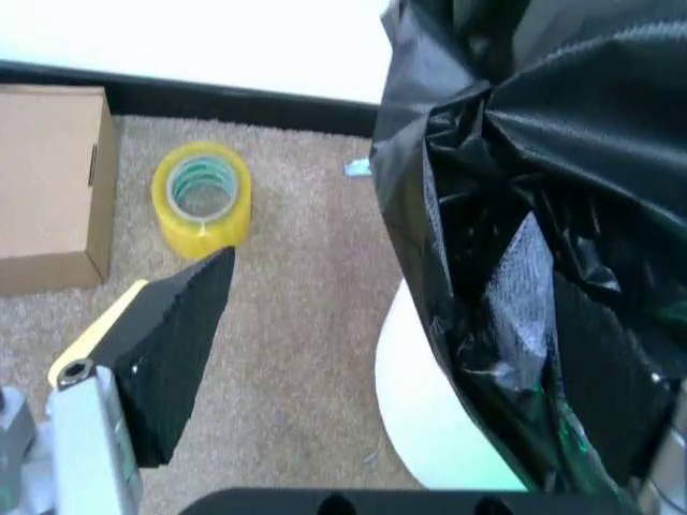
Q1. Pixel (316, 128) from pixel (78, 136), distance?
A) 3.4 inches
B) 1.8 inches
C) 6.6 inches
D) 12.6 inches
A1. D

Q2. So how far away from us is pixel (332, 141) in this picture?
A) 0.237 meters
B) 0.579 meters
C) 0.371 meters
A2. B

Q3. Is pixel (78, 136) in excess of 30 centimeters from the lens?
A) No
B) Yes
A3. B

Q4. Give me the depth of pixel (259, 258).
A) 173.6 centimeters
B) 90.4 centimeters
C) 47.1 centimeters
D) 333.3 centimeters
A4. C

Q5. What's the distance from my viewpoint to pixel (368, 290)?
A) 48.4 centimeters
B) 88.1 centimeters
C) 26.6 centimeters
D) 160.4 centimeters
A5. A

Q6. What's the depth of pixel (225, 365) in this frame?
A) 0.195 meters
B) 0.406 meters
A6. B

